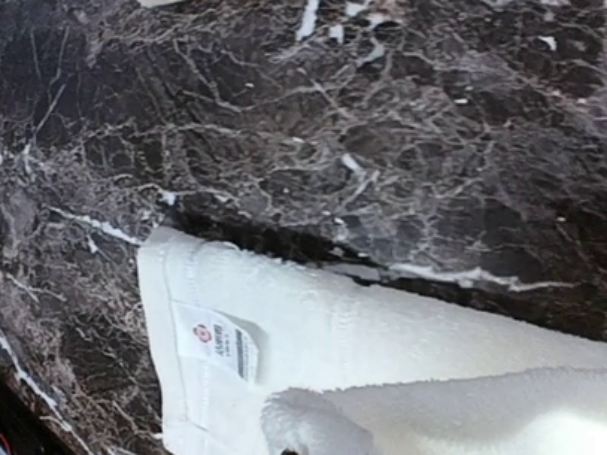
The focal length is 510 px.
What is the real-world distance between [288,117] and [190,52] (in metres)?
0.061

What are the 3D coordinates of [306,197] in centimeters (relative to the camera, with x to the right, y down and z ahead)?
(0.1, -1.1, 19.5)

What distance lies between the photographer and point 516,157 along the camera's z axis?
0.501 feet

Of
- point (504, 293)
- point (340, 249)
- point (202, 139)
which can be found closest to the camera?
point (504, 293)

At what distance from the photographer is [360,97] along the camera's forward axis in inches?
6.98

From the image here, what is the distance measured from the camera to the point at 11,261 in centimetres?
32.9

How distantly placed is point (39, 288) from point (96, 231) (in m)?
0.086

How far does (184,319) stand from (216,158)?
0.233 ft

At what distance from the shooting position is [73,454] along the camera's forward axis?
33.0 cm

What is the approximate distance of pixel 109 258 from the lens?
10.37 inches

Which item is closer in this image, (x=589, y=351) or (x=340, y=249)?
(x=589, y=351)

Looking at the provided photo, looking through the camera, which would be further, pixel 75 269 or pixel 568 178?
pixel 75 269

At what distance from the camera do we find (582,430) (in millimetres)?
101

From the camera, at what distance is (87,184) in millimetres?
266

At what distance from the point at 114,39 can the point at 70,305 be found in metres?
0.161

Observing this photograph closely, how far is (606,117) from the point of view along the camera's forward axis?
0.136 m

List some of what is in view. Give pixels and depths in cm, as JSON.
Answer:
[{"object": "marble table", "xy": [571, 120], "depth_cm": 14.2}, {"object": "cream towel", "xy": [571, 448], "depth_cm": 10.2}]

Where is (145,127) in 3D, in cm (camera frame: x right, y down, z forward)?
(-7.6, -4.8, 23.5)
